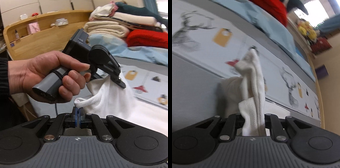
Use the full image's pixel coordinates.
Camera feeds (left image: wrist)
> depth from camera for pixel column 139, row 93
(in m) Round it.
Roughly 0.42 m.
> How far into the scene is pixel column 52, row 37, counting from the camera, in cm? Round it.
Its depth is about 99 cm.
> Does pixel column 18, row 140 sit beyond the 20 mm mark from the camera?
Yes
